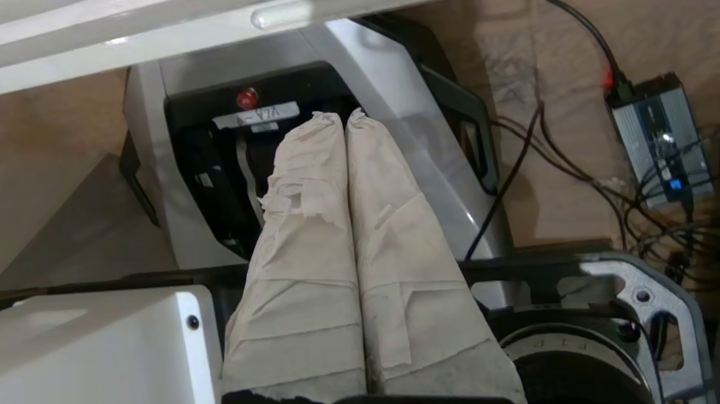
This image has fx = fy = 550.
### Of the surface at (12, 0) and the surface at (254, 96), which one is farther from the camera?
The surface at (254, 96) is deeper.

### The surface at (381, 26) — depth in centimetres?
Roughly 65.5 cm.

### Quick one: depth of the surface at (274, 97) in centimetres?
Maybe 68.3 cm.

